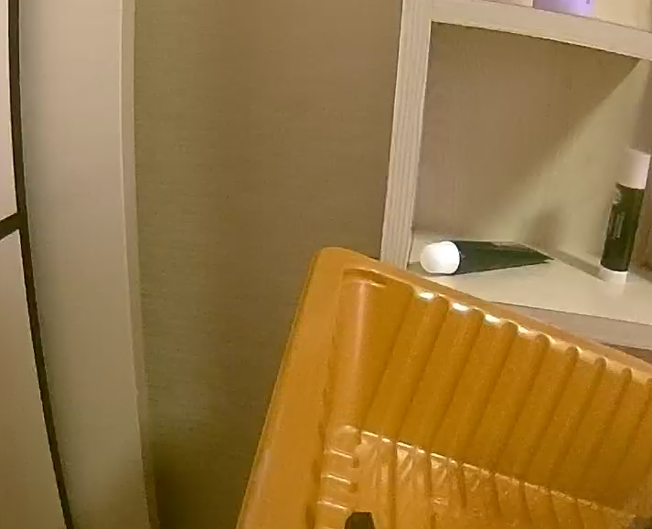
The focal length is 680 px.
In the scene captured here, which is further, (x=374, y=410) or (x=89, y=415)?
(x=89, y=415)

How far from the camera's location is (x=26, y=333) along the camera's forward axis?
38.4 cm

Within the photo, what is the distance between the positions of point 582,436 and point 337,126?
0.216 metres

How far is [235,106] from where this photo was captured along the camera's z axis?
38.7 cm

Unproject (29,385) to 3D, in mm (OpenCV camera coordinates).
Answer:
(-184, 71, 392)

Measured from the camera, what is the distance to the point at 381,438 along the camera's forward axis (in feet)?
0.886

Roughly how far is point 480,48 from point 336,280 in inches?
7.38

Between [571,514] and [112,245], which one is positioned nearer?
[571,514]

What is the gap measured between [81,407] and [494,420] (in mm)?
276

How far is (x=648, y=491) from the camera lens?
273mm

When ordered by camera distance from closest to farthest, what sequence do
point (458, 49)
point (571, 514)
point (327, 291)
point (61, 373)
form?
1. point (327, 291)
2. point (571, 514)
3. point (458, 49)
4. point (61, 373)

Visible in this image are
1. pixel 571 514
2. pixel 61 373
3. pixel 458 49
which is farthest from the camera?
pixel 61 373

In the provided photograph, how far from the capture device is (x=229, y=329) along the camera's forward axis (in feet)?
1.455

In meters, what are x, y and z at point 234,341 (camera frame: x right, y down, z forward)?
(-0.060, 0.050, 0.447)

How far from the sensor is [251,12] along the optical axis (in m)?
0.366

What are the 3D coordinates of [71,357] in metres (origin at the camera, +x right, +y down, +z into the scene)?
(-0.161, 0.056, 0.408)

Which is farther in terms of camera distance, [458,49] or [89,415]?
[89,415]

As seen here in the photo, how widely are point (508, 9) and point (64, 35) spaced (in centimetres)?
22.9

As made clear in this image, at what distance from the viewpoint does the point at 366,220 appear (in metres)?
0.405

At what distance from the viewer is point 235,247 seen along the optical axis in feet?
1.380

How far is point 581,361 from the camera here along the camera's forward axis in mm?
261

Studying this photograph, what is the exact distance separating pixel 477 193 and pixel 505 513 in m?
0.190

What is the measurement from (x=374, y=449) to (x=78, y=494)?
0.930ft
